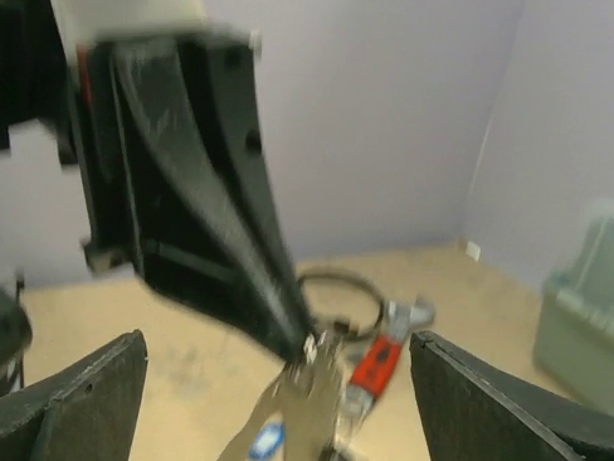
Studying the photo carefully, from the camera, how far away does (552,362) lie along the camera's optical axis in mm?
636

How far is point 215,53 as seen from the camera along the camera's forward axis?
0.656 feet

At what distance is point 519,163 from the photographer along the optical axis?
0.890 metres

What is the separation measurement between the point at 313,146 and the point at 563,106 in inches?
14.60

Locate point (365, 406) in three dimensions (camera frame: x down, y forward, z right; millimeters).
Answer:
(175, 547, 58)

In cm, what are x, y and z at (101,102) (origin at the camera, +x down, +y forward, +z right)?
(-4.5, 19.1, -7.3)

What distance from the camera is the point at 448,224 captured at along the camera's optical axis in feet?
3.284

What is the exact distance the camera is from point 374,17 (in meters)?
0.767

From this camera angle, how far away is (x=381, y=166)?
878mm

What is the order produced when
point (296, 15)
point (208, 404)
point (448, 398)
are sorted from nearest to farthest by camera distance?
1. point (448, 398)
2. point (208, 404)
3. point (296, 15)

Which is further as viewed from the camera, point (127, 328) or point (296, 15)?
point (296, 15)

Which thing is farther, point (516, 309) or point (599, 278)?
point (516, 309)

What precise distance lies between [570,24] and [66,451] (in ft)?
2.903

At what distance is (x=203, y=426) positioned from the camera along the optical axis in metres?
0.500

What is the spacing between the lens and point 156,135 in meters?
0.188

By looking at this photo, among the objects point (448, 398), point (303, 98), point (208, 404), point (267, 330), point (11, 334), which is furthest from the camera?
point (303, 98)

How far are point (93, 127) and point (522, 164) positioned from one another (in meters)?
0.808

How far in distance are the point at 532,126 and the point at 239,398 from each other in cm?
62.2

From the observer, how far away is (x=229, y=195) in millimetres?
206

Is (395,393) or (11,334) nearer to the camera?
(11,334)

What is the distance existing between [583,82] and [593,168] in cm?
12.2

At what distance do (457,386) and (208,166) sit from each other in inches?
4.81

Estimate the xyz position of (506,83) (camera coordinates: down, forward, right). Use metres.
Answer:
(-0.240, 0.906, 0.326)
